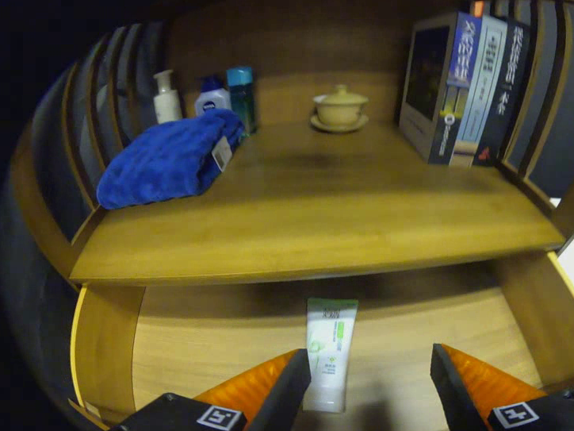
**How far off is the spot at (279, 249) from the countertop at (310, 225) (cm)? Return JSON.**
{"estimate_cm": 3.5}

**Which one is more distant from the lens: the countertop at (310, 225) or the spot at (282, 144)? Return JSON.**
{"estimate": "spot at (282, 144)"}

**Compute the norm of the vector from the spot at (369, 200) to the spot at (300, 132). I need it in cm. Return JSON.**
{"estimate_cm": 24.3}

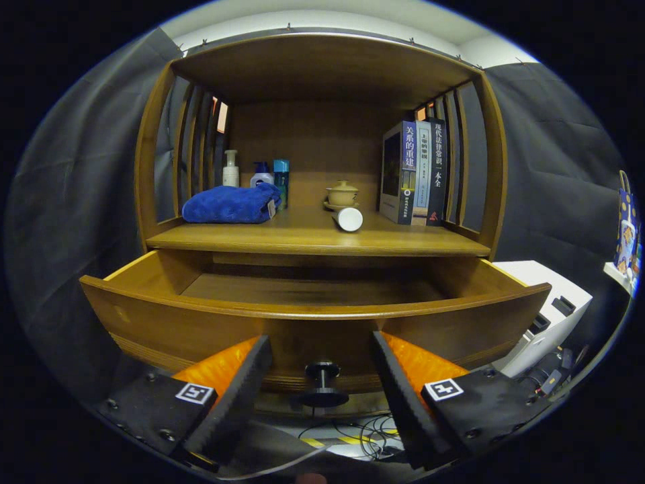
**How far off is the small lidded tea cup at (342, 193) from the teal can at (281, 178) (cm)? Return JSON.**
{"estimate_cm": 16.6}

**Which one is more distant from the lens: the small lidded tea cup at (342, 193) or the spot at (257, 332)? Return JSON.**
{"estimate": "small lidded tea cup at (342, 193)"}

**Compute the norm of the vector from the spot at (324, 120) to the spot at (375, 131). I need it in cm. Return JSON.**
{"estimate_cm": 14.7}

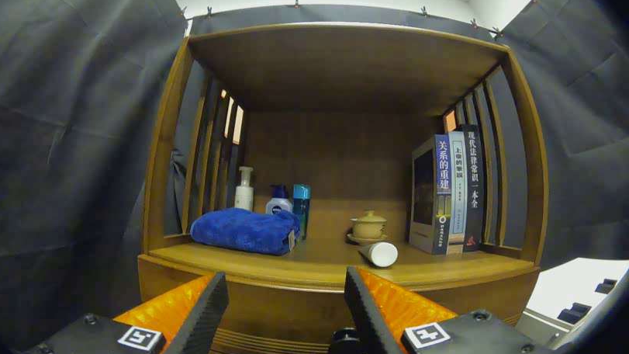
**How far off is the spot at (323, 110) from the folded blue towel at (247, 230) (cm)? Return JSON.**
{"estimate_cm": 44.9}

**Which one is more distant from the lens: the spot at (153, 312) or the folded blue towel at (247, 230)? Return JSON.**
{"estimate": "folded blue towel at (247, 230)"}

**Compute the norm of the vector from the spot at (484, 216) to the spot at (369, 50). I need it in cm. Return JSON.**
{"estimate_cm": 41.8}

